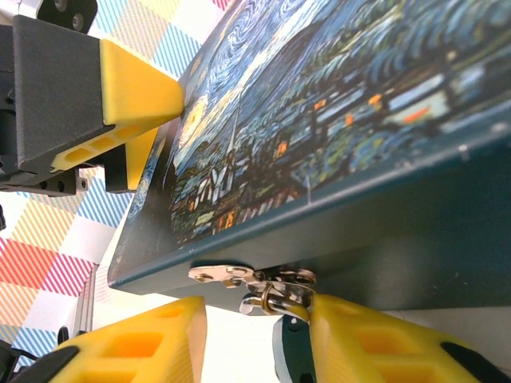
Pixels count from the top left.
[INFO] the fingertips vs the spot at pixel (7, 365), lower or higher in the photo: higher
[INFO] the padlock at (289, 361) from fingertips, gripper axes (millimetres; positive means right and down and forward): [+10, +19, -3]
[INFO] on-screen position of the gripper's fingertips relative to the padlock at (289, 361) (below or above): above
